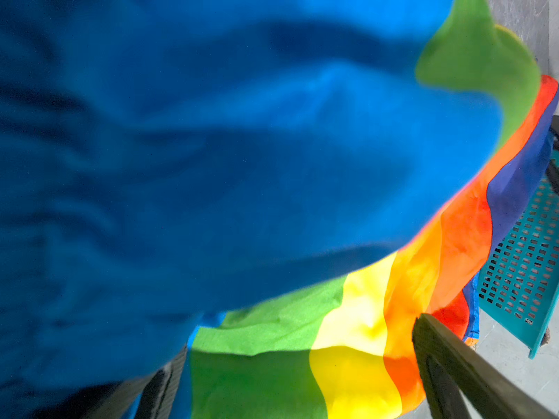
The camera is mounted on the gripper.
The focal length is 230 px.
pixel (460, 379) distance to camera = 6.5 cm
farther target (pixel (122, 397), pixel (550, 293)) = pixel (550, 293)
viewer distance to pixel (553, 66) = 37.6 cm
greater camera distance (pixel (542, 31), pixel (146, 378)) = pixel (542, 31)
pixel (122, 397) to pixel (550, 293) straight line = 52.5 cm
3D dist pixel (460, 379) to pixel (494, 337) = 79.4 cm
sensor-to-pixel (494, 337) distance = 59.0 cm
